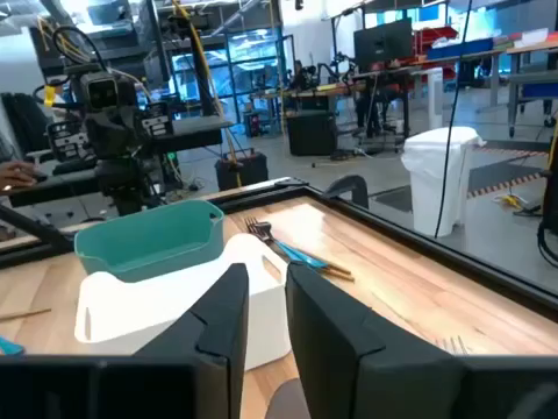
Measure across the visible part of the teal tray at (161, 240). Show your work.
Actual span ≈ 18.7 cm
Edges: (82, 262), (222, 224)
Apparent span = √((222 − 82)² + (262 − 224)²) = 145 px
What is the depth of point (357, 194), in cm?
73.9
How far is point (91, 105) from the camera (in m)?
0.573
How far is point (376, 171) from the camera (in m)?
3.856
